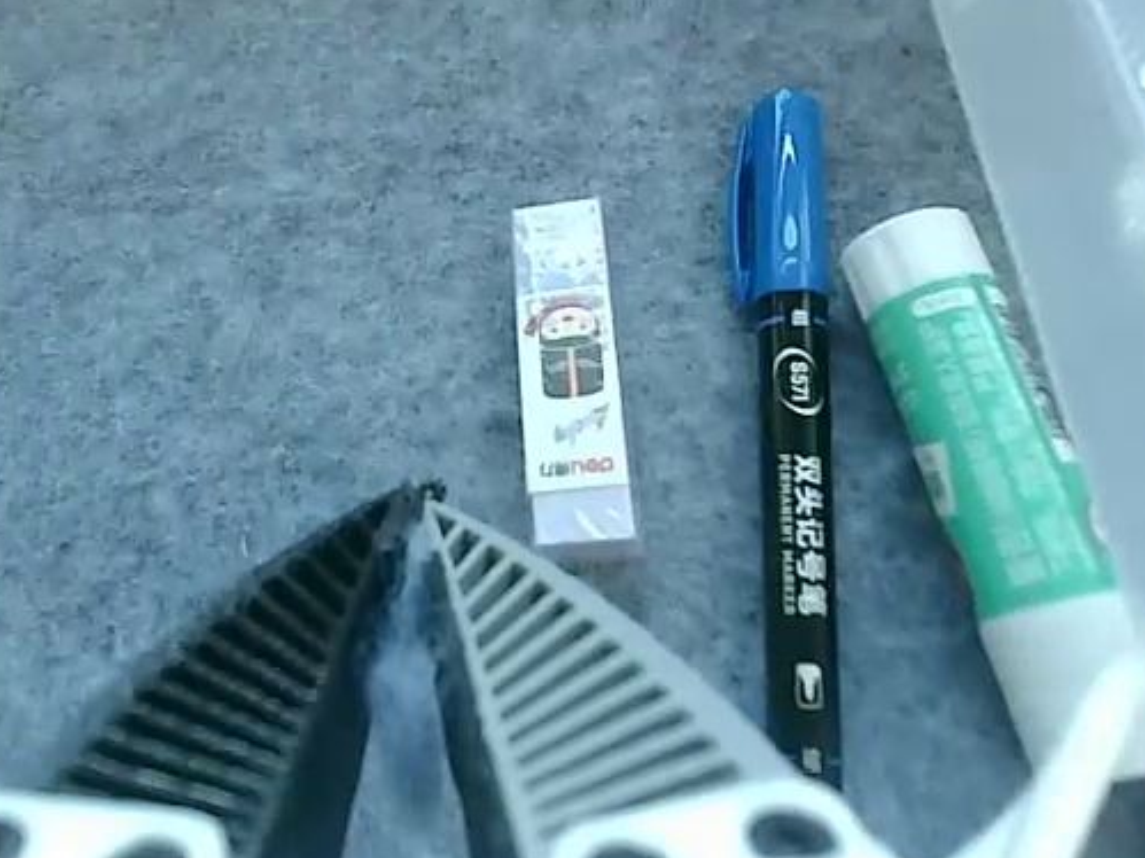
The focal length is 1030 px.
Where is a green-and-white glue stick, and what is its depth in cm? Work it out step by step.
Pixel: (992, 448)
Opposite edges: (905, 214), (1083, 691)
Size in pixels = √((1083 - 905)² + (691 - 214)²) = 509 px
True size ≈ 7.3 cm
Distance = focal length × true size / size in pixels = 1030 × 7.3 / 509 = 14.8 cm
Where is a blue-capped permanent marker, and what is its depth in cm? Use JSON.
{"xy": [779, 193], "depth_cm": 18.2}
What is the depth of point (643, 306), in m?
0.186
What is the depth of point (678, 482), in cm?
17.2
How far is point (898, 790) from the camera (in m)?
0.147
